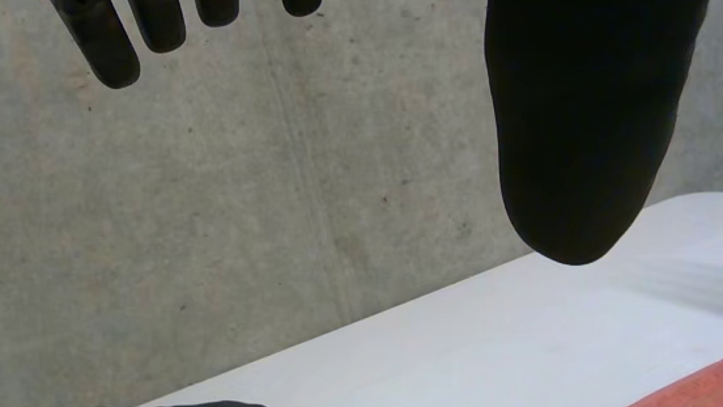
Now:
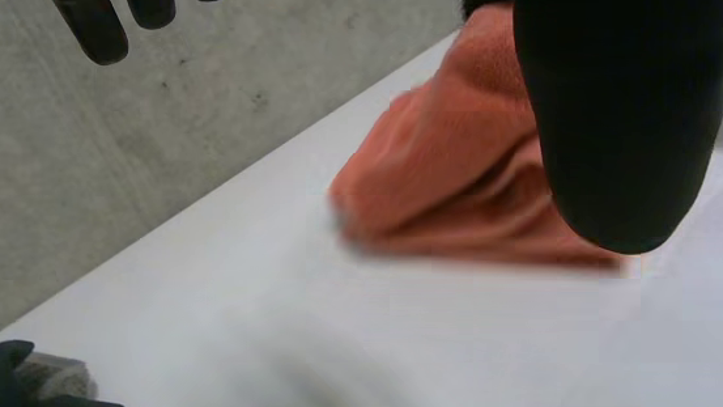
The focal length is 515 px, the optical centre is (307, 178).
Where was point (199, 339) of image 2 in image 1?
out of view
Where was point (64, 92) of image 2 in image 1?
[305, 190]
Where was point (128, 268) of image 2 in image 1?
[324, 358]
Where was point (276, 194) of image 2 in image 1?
[476, 327]
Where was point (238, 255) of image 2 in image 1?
[440, 381]
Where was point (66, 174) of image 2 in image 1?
[288, 259]
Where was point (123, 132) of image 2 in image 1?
[341, 233]
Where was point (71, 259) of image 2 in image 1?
[272, 334]
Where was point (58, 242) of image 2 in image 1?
[266, 316]
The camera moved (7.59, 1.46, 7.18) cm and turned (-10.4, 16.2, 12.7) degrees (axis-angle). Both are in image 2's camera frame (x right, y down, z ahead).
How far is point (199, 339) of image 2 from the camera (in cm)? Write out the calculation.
Same point in image 1: out of view, so can't triangulate
Estimated depth ≈ 37.8 cm
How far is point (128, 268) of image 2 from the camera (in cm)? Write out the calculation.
Same point in image 1: (324, 358)
Lens distortion: small
Corrected for the turn = (324, 358) rotated by (10.4, -16.2, -12.7) degrees = (208, 269)
Shift in x = 208 - 128 = 80 px
Pixels from centre = 208 - 307 = -99 px
Depth = (focal length × move right - pixels from centre × move ahead) / shift = (515 × 7.59 - (-99) × 7.18) / 80 = (3908.85 - (-710.82)) / 80 = 4619.67 / 80 = 57.7 cm
